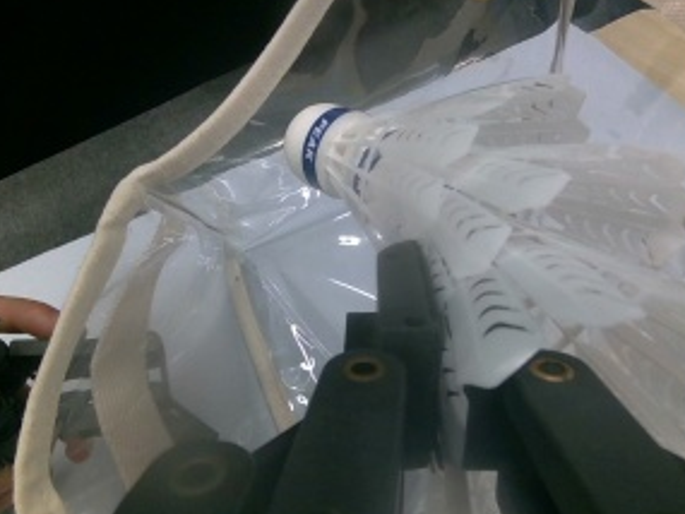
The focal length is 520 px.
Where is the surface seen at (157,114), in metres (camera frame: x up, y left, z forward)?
(0.392, 0.503, 1.459)

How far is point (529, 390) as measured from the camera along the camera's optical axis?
0.065 m

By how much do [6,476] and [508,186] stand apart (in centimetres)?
21.8

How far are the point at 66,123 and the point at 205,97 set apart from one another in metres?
0.350

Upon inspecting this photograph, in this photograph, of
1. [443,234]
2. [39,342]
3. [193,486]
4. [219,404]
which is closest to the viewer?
[193,486]

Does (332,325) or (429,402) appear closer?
(429,402)

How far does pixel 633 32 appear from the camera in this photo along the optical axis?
0.412 m

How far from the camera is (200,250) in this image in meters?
0.360

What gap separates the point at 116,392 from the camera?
0.184 meters

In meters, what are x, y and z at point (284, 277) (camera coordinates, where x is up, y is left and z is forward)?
(-0.013, 0.036, 0.337)

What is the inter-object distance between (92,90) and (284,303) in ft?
3.988

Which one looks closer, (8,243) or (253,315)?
(253,315)

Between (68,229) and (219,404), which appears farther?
(68,229)

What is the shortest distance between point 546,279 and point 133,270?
0.142 m

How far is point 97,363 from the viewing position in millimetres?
182

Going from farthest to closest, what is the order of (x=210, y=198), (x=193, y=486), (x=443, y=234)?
(x=210, y=198) > (x=443, y=234) > (x=193, y=486)

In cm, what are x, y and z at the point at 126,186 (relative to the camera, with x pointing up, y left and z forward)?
(2.0, 5.9, 14.8)

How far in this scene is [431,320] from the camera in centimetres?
8.1

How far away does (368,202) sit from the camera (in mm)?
153

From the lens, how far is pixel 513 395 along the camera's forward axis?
2.64 inches

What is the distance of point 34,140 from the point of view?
133.4 cm

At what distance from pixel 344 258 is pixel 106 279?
0.200 meters

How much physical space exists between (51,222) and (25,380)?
50.51 inches
